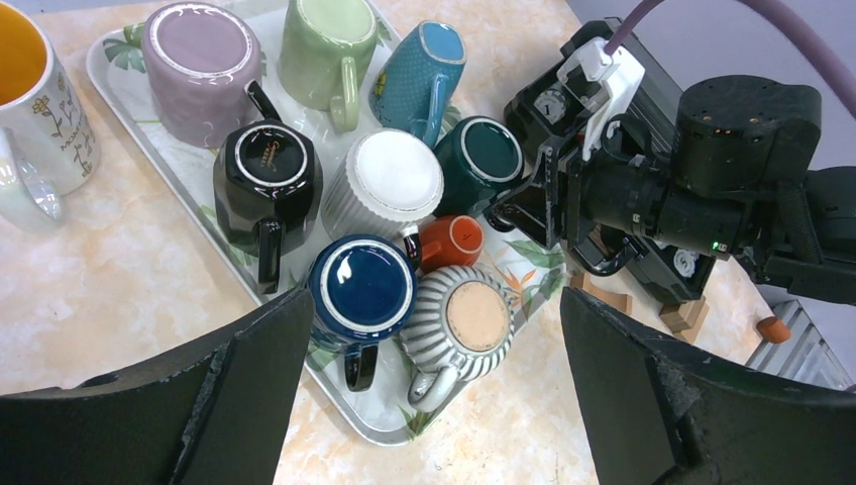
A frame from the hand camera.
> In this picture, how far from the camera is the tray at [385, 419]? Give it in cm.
approx. 38.3cm
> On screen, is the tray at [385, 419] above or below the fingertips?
below
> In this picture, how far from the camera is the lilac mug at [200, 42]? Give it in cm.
approx. 33.3cm
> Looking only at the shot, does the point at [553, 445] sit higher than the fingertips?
no
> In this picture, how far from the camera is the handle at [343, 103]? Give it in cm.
approx. 43.0cm
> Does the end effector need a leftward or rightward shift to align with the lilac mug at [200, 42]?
left
